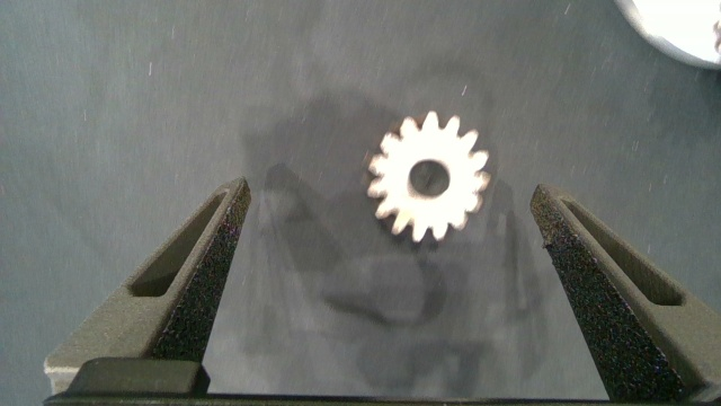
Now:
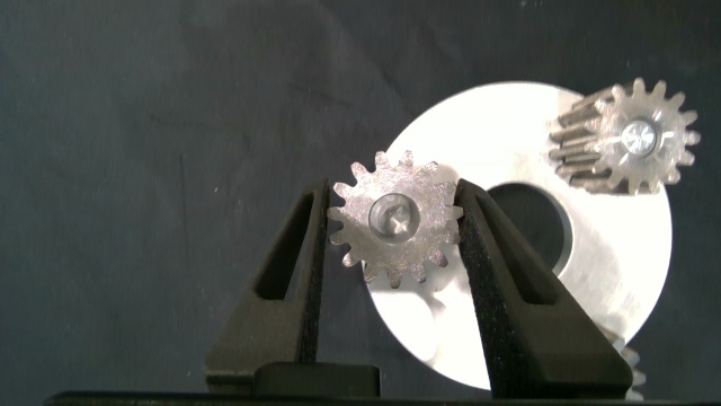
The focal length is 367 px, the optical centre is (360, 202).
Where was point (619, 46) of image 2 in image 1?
out of view
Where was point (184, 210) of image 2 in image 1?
out of view
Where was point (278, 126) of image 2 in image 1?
out of view
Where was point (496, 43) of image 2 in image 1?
out of view
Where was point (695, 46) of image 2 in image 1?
out of view
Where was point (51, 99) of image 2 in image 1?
out of view
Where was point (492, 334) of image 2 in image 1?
on the gripper
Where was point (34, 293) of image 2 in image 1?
out of view
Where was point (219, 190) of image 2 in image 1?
out of view
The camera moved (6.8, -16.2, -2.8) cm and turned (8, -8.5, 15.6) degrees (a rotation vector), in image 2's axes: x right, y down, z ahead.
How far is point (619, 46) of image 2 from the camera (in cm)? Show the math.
In image 1: out of view, so can't triangulate
Depth ≈ 16.9 cm
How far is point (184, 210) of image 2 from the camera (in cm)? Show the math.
In image 1: out of view, so can't triangulate
Depth ≈ 17.3 cm
